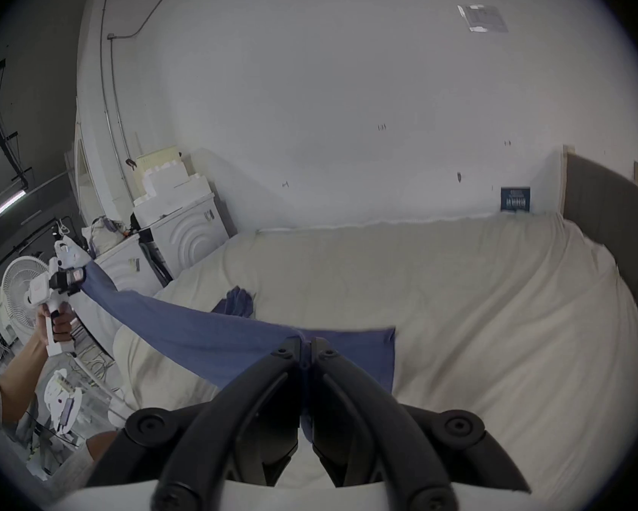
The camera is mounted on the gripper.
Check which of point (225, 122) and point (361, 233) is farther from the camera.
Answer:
The farther one is point (225, 122).
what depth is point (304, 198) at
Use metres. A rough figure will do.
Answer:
Estimated at 1.27 m.
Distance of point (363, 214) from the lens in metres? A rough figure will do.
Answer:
Close to 1.16 m.
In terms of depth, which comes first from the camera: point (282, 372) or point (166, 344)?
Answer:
Point (282, 372) is nearer.
